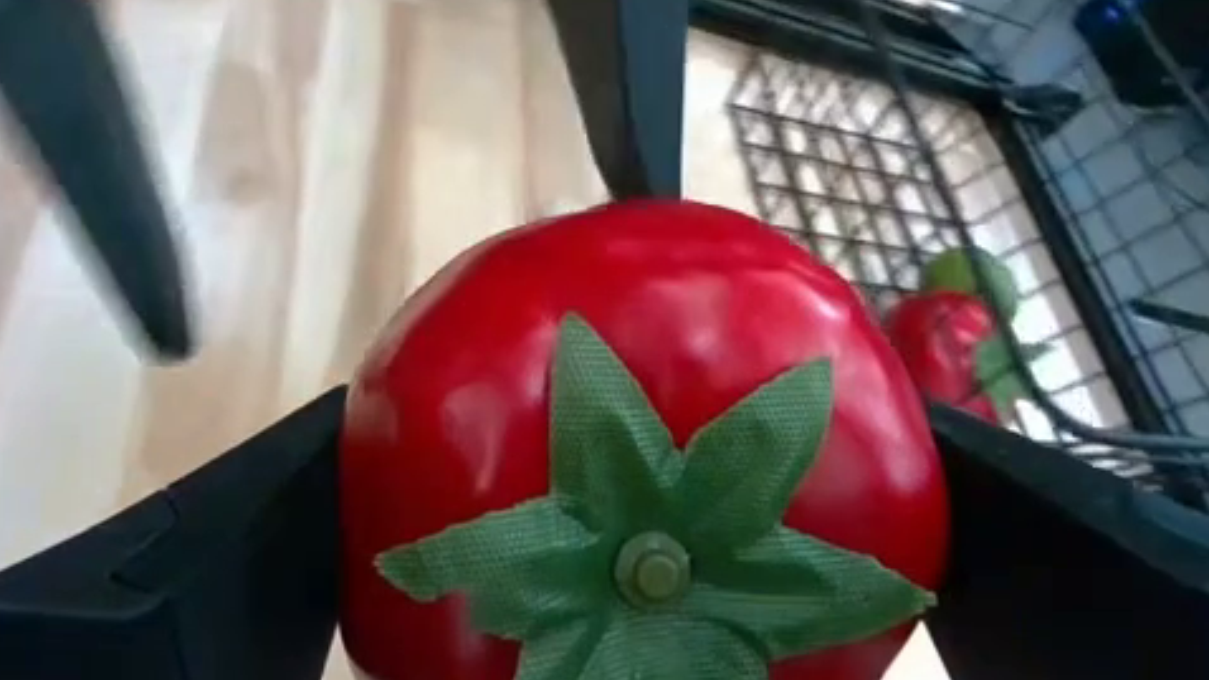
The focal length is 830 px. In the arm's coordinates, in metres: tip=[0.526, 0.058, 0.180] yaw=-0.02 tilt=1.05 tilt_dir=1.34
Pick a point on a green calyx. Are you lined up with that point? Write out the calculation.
Green calyx: at (648, 577)
Where the gripper would land if lowered straight down: (643, 431)
Offset right in the picture ≈ -0.012 m
Offset up in the picture ≈ -0.028 m
Picture right, in the arm's axes = (cos(yaw), sin(yaw)) = (cos(-0.02), sin(-0.02)) = (1.000, -0.020)
Picture up, in the arm's axes = (-sin(yaw), cos(yaw)) = (0.020, 1.000)
Move = offset right * picture right + offset up * picture up = -0.012 * (1.000, -0.020) + (-0.028) * (0.020, 1.000) = (-0.013, -0.028) m
New position = tip + move = (0.526, 0.058) + (-0.013, -0.028) = (0.513, 0.030) m
Distance to move = sqrt((-0.013)^2 + (-0.028)^2) = 0.031 m
Lined up (within 0.02 m)? 0.031 >= 0.02, so no
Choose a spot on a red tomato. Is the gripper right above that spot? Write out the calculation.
Red tomato: at (709, 299)
Where the gripper would land if lowered straight down: (643, 431)
Offset right in the picture ≈ -0.010 m (measured in the arm's xy plane; from this camera angle, the point appears right of the landing spot)
Offset up in the picture ≈ -0.005 m (measured in the arm's xy plane; from this camera angle, the point appears above the landing spot)
Picture right, in the arm's axes = (cos(yaw), sin(yaw)) = (cos(-0.02), sin(-0.02)) = (1.000, -0.020)
Picture up, in the arm's axes = (-sin(yaw), cos(yaw)) = (0.020, 1.000)
Move = offset right * picture right + offset up * picture up = -0.010 * (1.000, -0.020) + (-0.005) * (0.020, 1.000) = (-0.010, -0.005) m
New position = tip + move = (0.526, 0.058) + (-0.010, -0.005) = (0.516, 0.053) m
Distance to move = sqrt((-0.010)^2 + (-0.005)^2) = 0.011 m
Lined up (within 0.02 m)? 0.011 < 0.02, so yes
